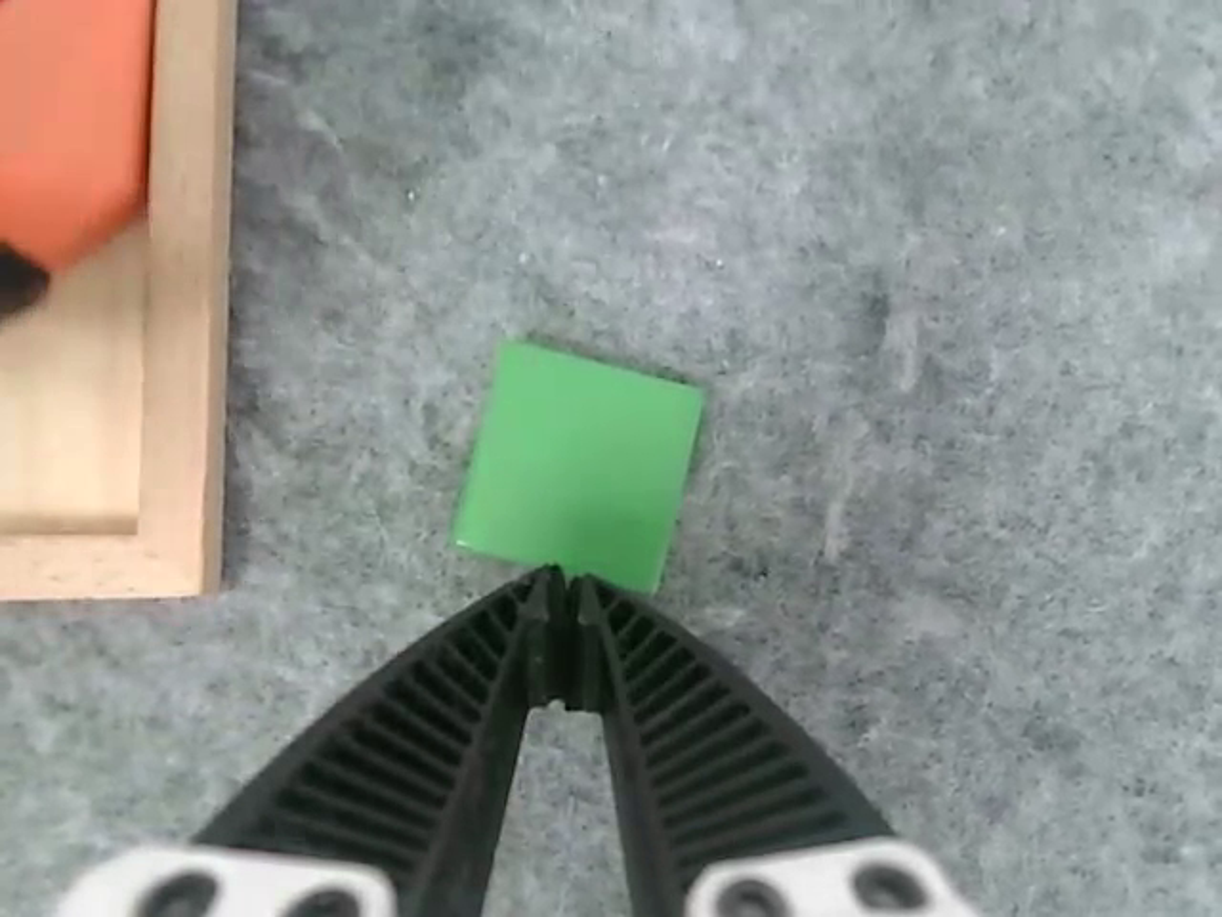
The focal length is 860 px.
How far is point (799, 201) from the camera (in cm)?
15.8
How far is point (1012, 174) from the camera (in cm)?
16.3
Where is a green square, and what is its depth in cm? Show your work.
Pixel: (583, 463)
Edges: (476, 439), (682, 493)
Apparent span = sqrt((682 - 476)^2 + (493 - 439)^2) = 213 px
Actual span: about 3.6 cm
Depth = focal length * actual span / apparent span = 860 * 3.6 / 213 = 14.5 cm
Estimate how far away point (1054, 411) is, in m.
0.163
